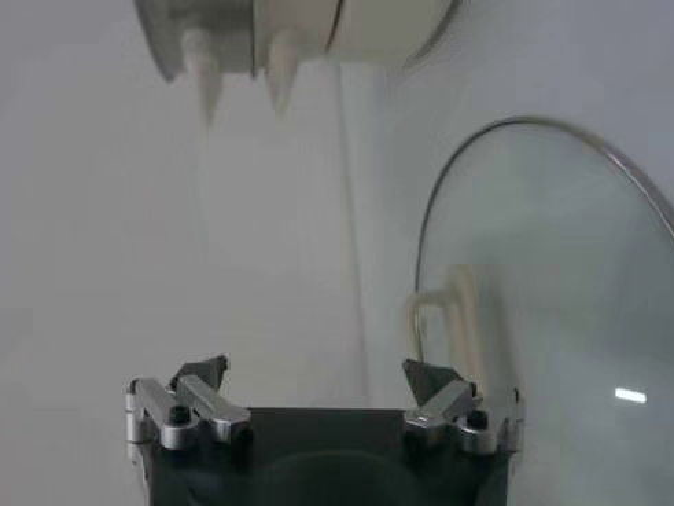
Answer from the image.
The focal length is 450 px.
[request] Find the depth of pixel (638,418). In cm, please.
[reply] Depth: 21.9 cm.
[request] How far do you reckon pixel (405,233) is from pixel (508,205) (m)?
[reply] approx 0.176 m
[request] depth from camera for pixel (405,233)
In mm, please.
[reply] Maybe 468 mm.
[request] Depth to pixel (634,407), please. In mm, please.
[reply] Its depth is about 221 mm.
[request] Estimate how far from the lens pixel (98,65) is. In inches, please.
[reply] About 24.4 in from the camera.
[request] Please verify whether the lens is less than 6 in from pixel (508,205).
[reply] No.
